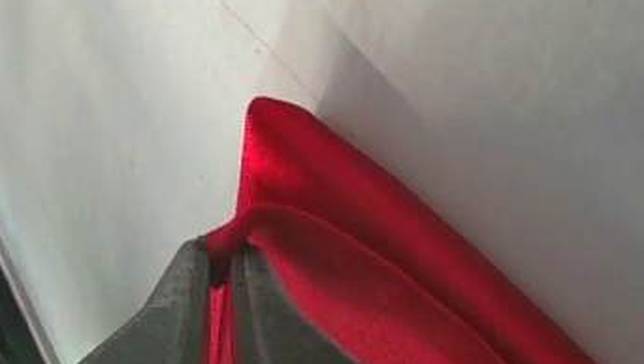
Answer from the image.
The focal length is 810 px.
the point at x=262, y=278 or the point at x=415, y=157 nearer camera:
the point at x=262, y=278
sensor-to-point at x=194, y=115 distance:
0.211 metres
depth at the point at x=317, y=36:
0.158 metres
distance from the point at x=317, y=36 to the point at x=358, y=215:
0.036 metres
